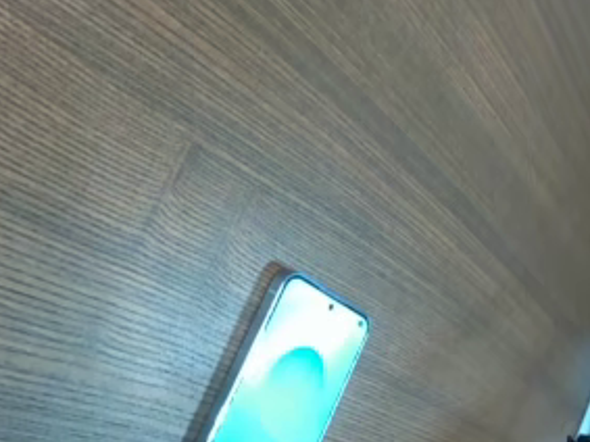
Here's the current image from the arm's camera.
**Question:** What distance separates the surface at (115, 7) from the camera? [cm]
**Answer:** 21.2

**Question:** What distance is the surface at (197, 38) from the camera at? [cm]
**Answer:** 23.7

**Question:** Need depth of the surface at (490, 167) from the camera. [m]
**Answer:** 0.405

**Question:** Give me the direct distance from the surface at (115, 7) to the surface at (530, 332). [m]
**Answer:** 0.391

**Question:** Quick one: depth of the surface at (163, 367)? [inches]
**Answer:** 10.0

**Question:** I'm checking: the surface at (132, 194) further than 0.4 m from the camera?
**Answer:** No.

